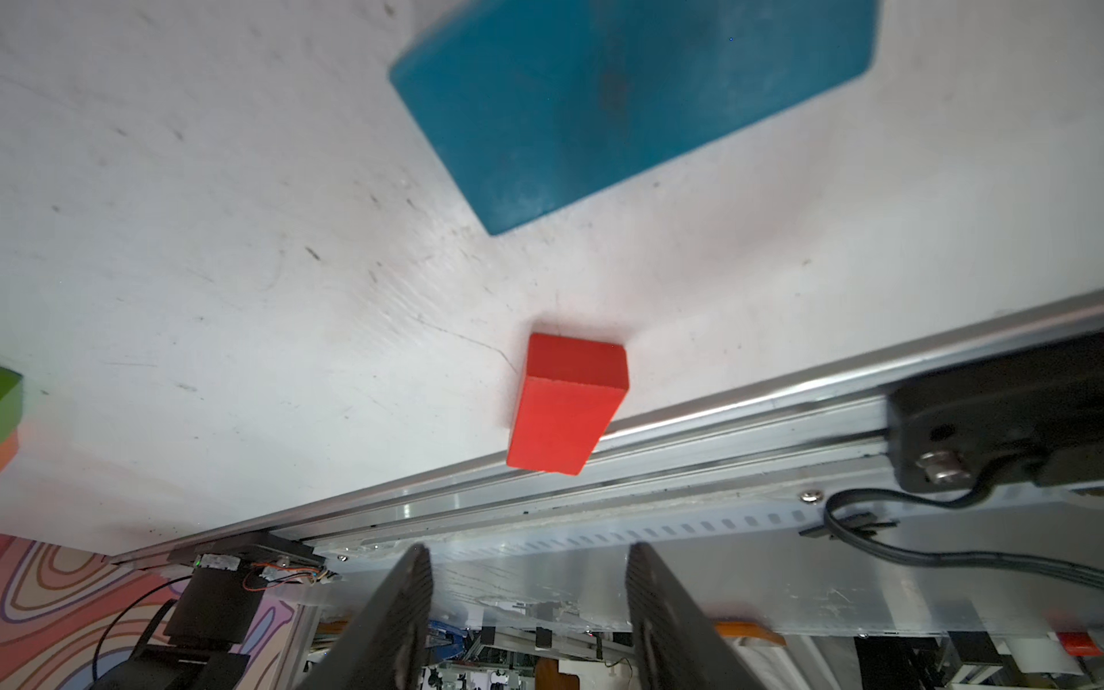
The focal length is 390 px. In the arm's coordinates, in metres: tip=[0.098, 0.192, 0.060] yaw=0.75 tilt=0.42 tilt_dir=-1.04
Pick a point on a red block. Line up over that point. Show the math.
Red block: at (577, 372)
Going straight down, the gripper lands at: (551, 412)
Error right in the image ≈ 0.007 m
Error up in the image ≈ 0.015 m
Image right, in the arm's axes = (cos(yaw), sin(yaw)) = (cos(0.75), sin(0.75)) = (0.732, 0.682)
Image up, in the arm's axes = (-sin(yaw), cos(yaw)) = (-0.682, 0.732)
Move = error right × image right + error up × image up = 0.007 × (0.732, 0.682) + 0.015 × (-0.682, 0.732) = (-0.005, 0.016) m
Target = tip + move = (0.098, 0.192) + (-0.005, 0.016) = (0.093, 0.208) m
Distance to move = √((-0.005)² + 0.016²) = 0.017 m
Lined up to begin with (within 0.02 m)? 0.017 < 0.02, so yes
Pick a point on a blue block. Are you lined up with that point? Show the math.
Blue block: at (554, 94)
Going straight down, the gripper lands at: (551, 412)
Error right in the image ≈ -0.002 m
Error up in the image ≈ 0.084 m
Image right, in the arm's axes = (cos(yaw), sin(yaw)) = (cos(0.75), sin(0.75)) = (0.732, 0.682)
Image up, in the arm's axes = (-sin(yaw), cos(yaw)) = (-0.682, 0.732)
Move = error right × image right + error up × image up = -0.002 × (0.732, 0.682) + 0.084 × (-0.682, 0.732) = (-0.059, 0.060) m
Target = tip + move = (0.098, 0.192) + (-0.059, 0.060) = (0.039, 0.252) m
Distance to move = √((-0.059)² + 0.060²) = 0.084 m
Lined up (within 0.02 m)? 0.084 ≥ 0.02, so no
